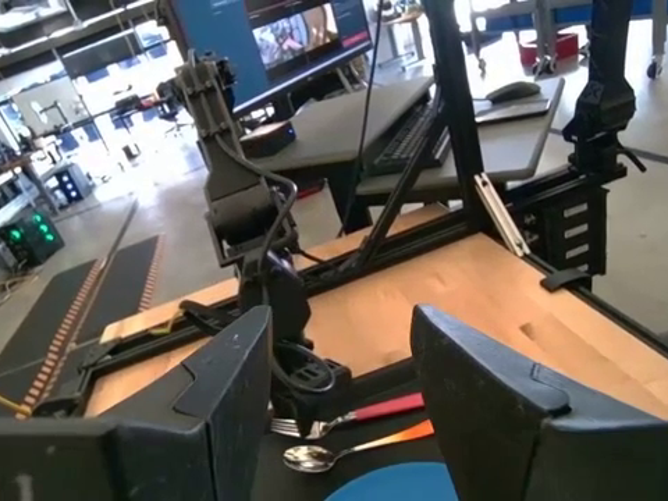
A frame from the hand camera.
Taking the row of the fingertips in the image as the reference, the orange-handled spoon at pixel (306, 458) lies below it.
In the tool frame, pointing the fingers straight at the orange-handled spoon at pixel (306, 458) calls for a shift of 1cm to the left and 32cm down.
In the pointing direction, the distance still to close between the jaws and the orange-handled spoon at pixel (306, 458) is 29cm.
